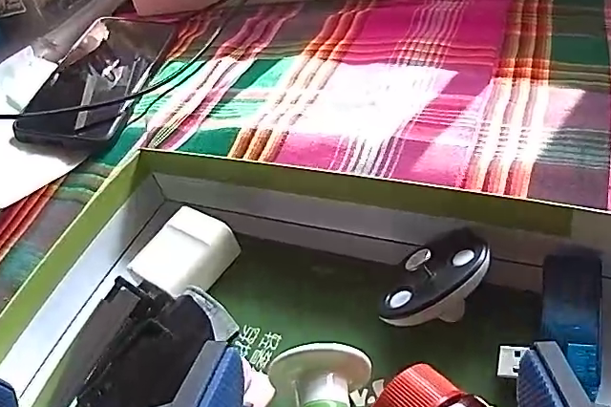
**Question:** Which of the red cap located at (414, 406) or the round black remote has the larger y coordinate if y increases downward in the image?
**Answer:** the red cap

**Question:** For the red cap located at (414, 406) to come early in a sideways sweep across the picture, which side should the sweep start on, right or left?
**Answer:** right

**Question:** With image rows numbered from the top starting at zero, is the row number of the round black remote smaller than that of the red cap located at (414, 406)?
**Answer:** yes

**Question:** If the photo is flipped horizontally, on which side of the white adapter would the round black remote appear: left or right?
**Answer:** left

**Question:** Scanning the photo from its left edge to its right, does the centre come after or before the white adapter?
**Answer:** after

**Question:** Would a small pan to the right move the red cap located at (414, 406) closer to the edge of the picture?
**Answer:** no

